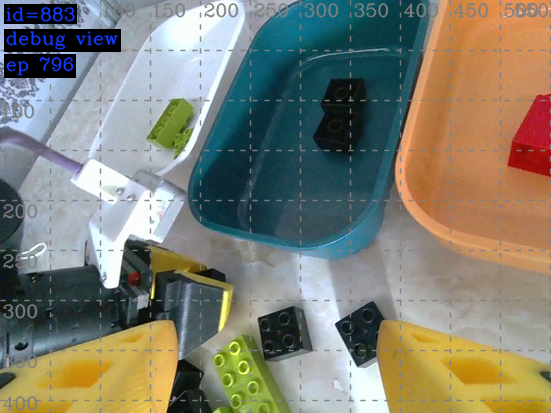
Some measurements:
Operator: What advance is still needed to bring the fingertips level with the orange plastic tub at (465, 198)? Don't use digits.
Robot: six inches
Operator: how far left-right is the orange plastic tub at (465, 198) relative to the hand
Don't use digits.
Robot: right by five inches
